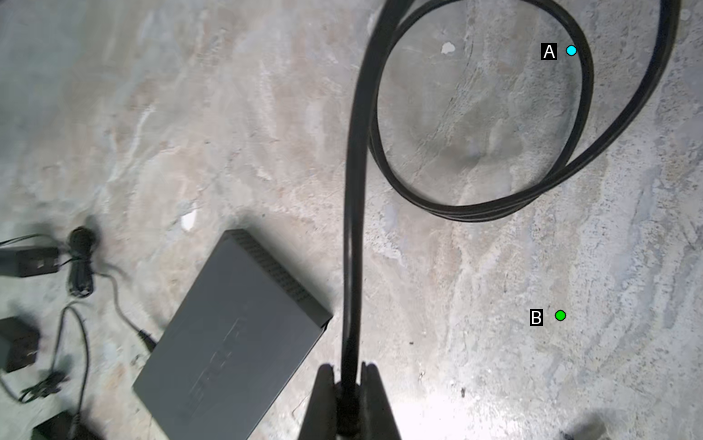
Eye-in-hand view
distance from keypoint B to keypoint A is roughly 14.9 cm
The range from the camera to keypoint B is 18.9 cm.
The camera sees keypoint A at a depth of 18.3 cm.
